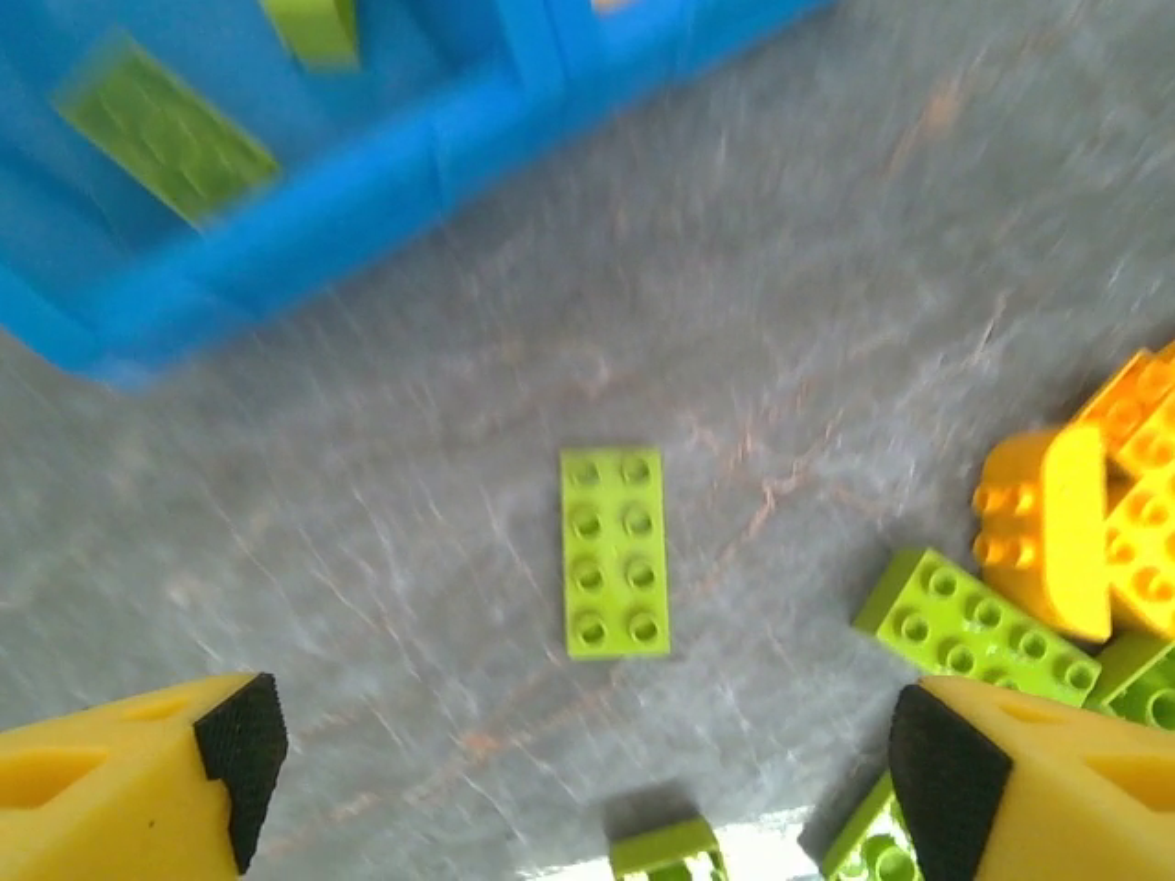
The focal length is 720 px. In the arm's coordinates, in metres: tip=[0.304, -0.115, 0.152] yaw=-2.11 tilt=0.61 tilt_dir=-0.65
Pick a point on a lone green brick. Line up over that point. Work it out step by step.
Lone green brick: at (615, 551)
Spot straight below the gripper: (560, 621)
Error right in the image: about 0.016 m
Error up in the image: about 0.021 m
Image right, in the arm's axes = (cos(yaw), sin(yaw)) = (cos(-2.11), sin(-2.11)) = (-0.513, -0.858)
Image up, in the arm's axes = (-sin(yaw), cos(yaw)) = (0.858, -0.513)
Move = error right * image right + error up * image up = 0.016 * (-0.513, -0.858) + 0.021 * (0.858, -0.513) = (0.010, -0.025) m
Goal = tip + move = (0.304, -0.115) + (0.010, -0.025) = (0.314, -0.140) m
Length of the move = sqrt(0.010^2 + (-0.025)^2) = 0.027 m
Lined up before the move (within 0.02 m)? 0.027 >= 0.02, so no
